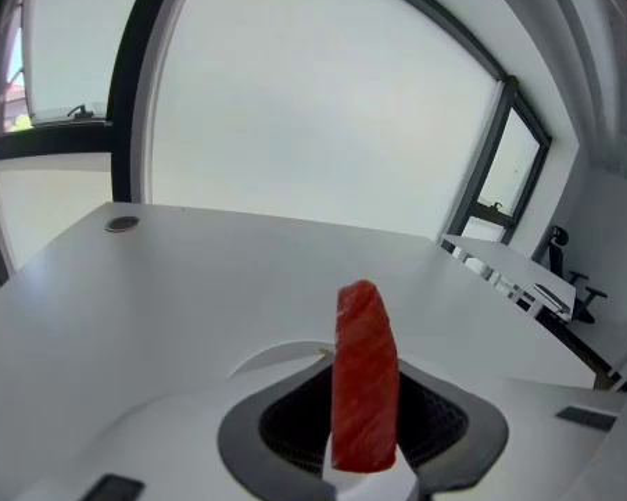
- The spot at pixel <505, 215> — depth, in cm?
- 122.6 cm from the camera.
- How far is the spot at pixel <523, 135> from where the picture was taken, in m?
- It's 0.925 m away.
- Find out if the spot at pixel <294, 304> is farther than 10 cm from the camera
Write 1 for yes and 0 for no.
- 1
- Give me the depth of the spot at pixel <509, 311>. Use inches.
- 12.4 in or so.
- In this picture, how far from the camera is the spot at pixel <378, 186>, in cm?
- The depth is 94.1 cm.
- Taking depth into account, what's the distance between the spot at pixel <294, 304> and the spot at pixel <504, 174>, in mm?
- Approximately 1689 mm.
